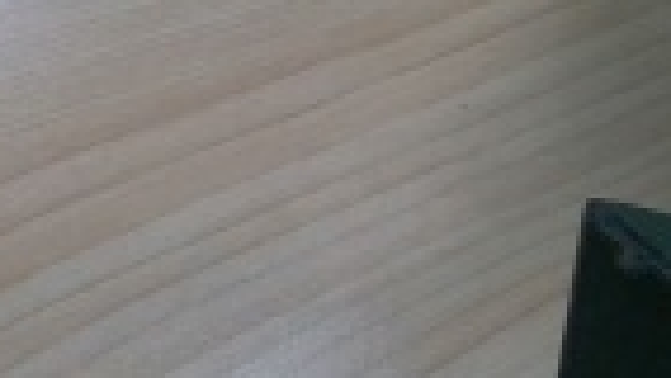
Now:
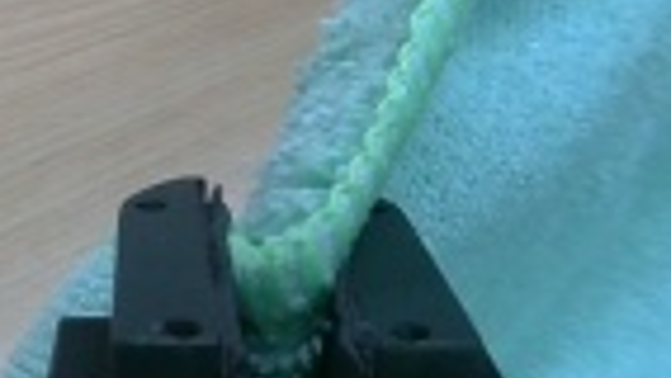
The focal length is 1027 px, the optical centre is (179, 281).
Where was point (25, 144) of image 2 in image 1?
out of view
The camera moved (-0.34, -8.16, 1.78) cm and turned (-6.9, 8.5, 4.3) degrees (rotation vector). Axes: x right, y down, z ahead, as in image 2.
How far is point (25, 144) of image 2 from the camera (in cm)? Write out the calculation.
In image 1: out of view, so can't triangulate
Estimated depth ≈ 21.6 cm
